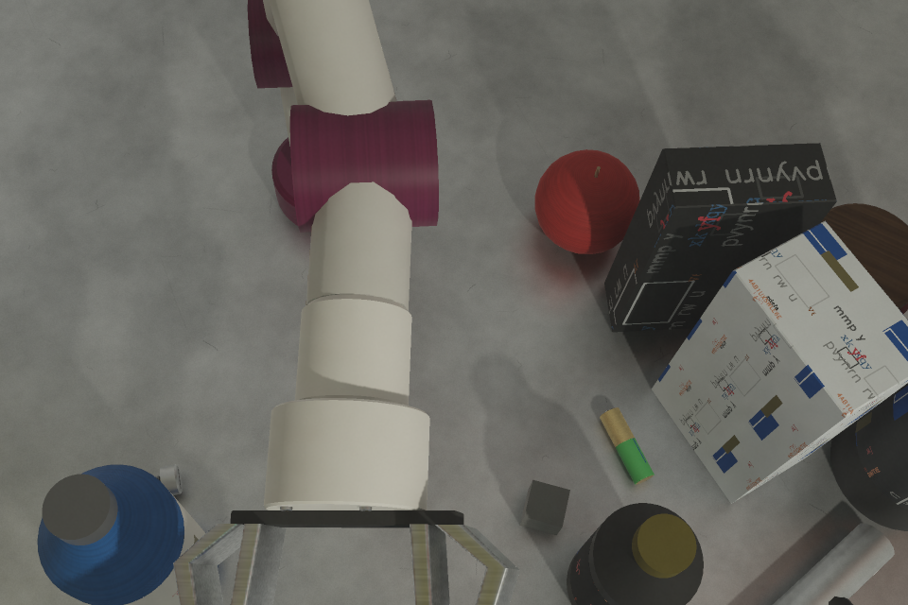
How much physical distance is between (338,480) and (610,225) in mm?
340

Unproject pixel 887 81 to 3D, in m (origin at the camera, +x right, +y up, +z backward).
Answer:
(0.354, 0.180, -0.785)

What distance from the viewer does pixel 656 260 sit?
57.9 centimetres

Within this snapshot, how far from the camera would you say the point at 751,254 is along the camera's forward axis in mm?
582

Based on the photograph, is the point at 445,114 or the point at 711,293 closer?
the point at 711,293

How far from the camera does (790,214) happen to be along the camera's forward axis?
0.539m

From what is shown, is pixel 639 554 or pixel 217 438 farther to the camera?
pixel 217 438

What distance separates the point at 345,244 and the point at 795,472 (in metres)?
0.381

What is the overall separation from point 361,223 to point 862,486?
38.7cm

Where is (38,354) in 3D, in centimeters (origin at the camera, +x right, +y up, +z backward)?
(-28.0, -3.5, -64.8)

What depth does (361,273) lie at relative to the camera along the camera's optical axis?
41.0cm

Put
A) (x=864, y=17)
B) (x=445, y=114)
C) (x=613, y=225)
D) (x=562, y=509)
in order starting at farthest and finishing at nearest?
(x=864, y=17) → (x=445, y=114) → (x=613, y=225) → (x=562, y=509)

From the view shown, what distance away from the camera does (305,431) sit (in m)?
0.381

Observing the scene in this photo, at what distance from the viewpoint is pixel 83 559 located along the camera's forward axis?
17.78 inches

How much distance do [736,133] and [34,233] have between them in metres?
0.532

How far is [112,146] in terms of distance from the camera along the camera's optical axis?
72.1 centimetres

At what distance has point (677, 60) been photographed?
0.784m
